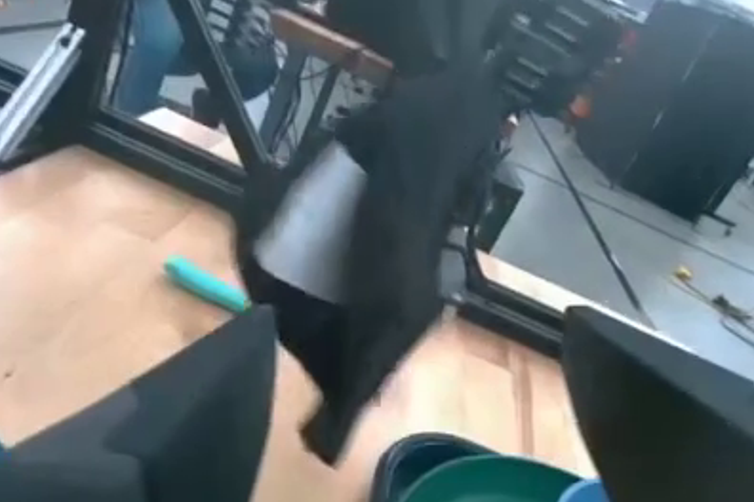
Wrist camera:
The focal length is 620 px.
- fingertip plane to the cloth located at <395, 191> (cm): 8.1
